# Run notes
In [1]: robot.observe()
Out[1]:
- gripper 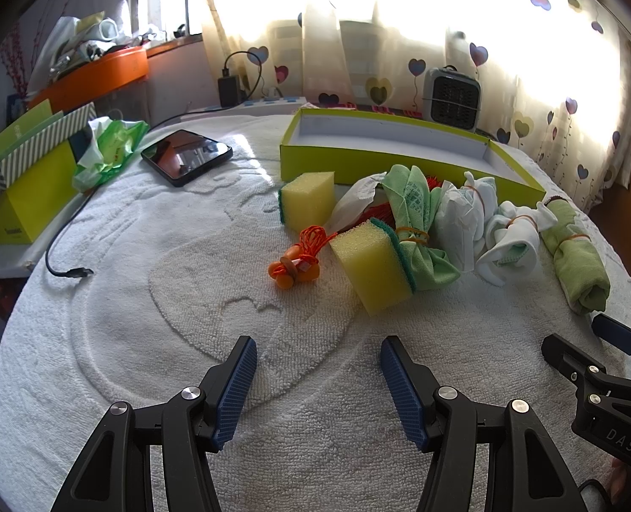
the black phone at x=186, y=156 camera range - 10.2 inches.
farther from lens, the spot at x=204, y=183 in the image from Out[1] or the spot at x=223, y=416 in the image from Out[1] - The spot at x=204, y=183 in the image from Out[1].
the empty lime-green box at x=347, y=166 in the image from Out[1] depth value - 8.1 inches.
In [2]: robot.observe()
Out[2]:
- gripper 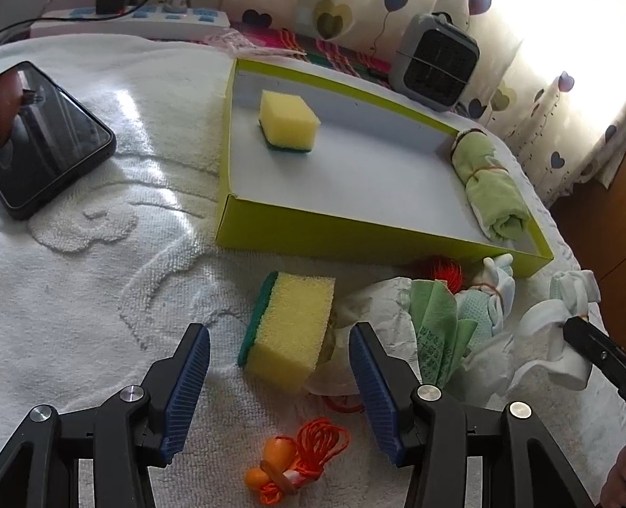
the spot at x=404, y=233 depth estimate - 6.2 inches.
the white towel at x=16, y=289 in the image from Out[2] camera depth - 3.9 inches.
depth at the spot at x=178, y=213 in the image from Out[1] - 7.9 inches.
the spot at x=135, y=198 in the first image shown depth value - 8.8 inches.
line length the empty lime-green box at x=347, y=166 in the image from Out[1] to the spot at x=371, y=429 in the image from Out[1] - 7.3 inches.
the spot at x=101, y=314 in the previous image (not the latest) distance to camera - 5.0 inches.
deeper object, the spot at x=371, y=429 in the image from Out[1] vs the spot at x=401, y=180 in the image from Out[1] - The spot at x=401, y=180 in the image from Out[1].
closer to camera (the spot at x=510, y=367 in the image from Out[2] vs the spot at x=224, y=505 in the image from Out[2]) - The spot at x=224, y=505 in the image from Out[2].
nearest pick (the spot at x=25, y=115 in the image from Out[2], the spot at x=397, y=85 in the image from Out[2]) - The spot at x=25, y=115 in the image from Out[2].
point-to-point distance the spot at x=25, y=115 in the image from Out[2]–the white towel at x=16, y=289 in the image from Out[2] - 4.7 inches.
